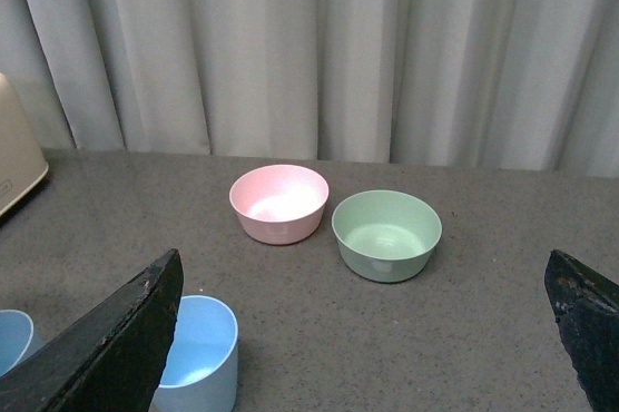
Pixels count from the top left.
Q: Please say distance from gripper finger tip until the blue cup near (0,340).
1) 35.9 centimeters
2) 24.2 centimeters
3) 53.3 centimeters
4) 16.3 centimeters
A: 1
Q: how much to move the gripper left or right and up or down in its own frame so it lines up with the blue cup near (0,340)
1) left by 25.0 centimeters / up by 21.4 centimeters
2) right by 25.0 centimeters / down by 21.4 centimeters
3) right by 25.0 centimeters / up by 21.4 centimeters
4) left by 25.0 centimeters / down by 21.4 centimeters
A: 4
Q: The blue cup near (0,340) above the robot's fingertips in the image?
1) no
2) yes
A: 1
